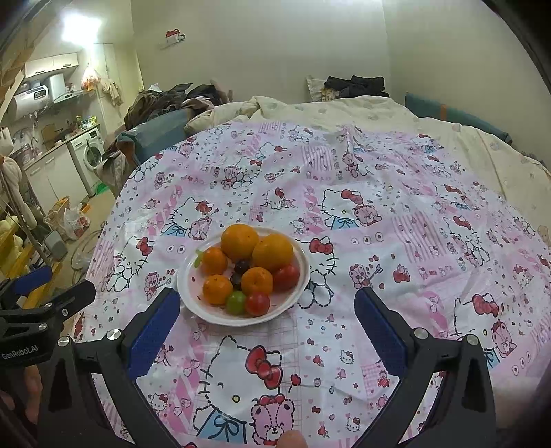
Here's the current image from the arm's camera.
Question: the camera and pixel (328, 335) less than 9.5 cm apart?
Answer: no

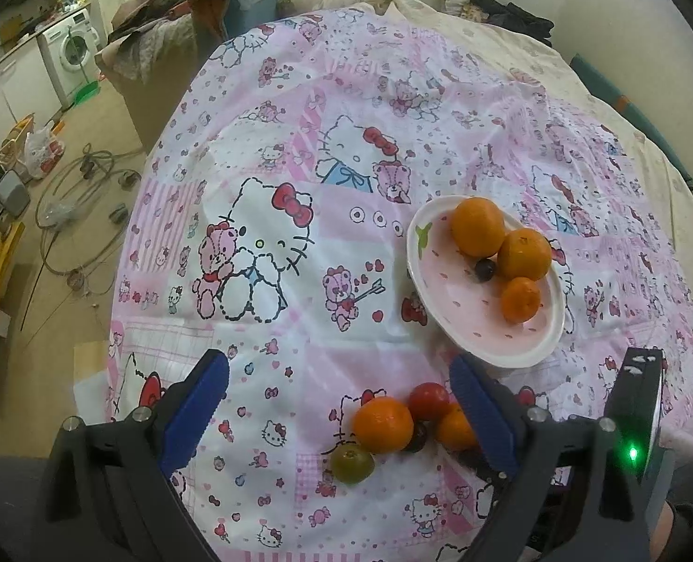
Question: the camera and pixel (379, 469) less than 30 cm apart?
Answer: yes

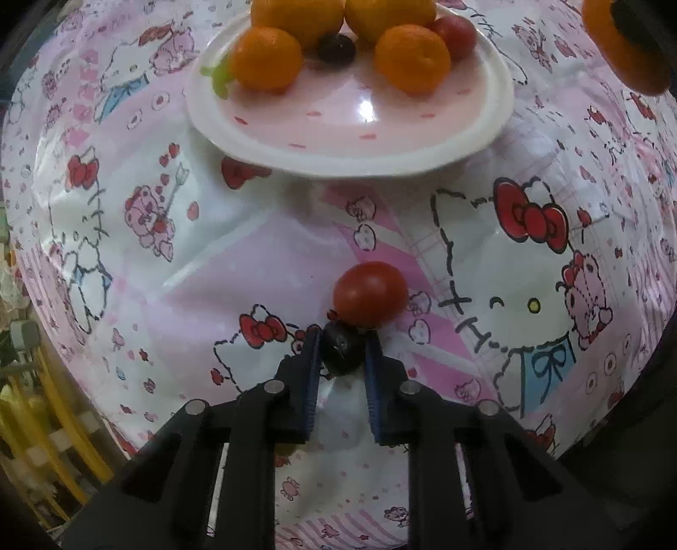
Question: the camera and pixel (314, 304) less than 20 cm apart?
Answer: yes

